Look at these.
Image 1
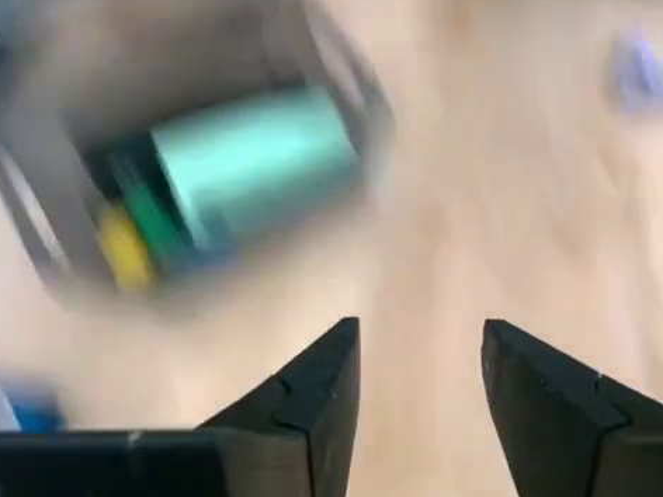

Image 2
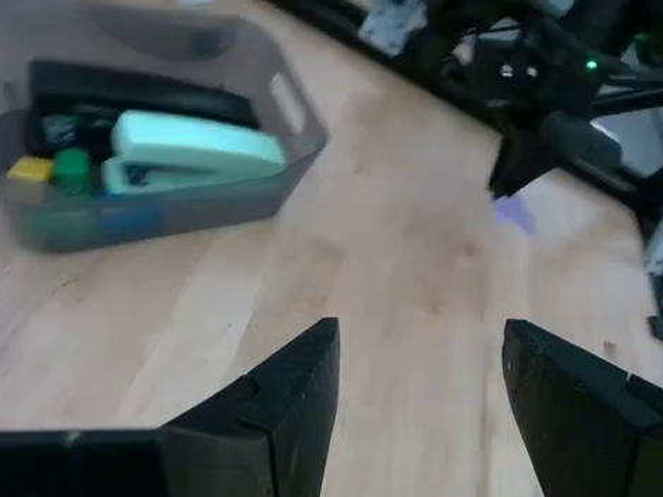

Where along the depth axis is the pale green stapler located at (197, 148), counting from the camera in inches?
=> Approximately 12.1 in.
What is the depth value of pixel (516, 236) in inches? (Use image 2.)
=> Roughly 18.3 in.
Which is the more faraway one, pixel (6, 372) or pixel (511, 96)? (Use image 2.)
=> pixel (511, 96)
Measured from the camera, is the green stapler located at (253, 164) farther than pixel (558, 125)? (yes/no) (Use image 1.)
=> No.
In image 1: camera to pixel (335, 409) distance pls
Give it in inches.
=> That's 2.9 in.
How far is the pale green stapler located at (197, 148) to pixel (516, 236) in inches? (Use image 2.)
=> Just about 12.9 in.
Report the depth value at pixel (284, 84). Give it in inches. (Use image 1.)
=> Depth: 11.8 in.
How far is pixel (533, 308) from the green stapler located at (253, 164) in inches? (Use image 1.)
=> The distance is about 7.7 in.
